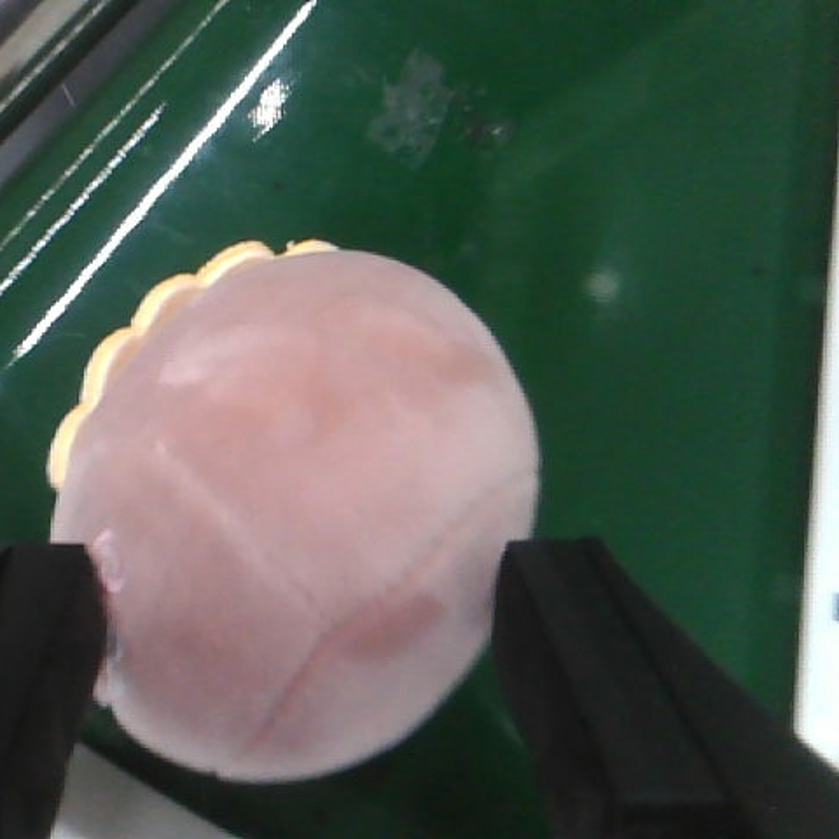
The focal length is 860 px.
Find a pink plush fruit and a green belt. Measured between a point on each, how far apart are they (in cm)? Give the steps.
Pink plush fruit: at (301, 526), depth ≈ 10.9 cm
Green belt: at (631, 263), depth ≈ 25.3 cm
Difference across the image ≈ 11.1 cm
Depth difference = 25.3 - 10.9 = 14.4 cm
Straight-line distance = sqrt(difference across the image^2 + depth difference^2) = sqrt(11.1^2 + 14.4^2) = 18.2 cm
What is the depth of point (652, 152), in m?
0.258
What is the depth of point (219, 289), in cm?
13.9
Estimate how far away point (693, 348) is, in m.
0.249
